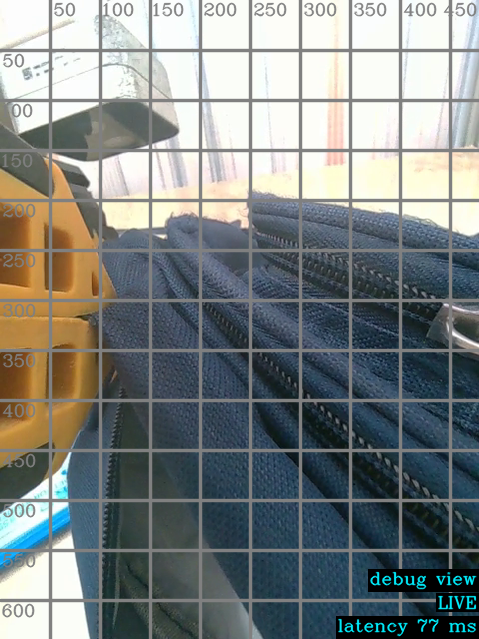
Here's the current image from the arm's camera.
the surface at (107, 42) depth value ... 4.5 inches
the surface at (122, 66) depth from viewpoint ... 4.5 inches
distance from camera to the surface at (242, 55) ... 24.4 inches
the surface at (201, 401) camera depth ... 2.7 inches
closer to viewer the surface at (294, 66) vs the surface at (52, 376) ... the surface at (52, 376)
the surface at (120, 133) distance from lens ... 5.6 inches
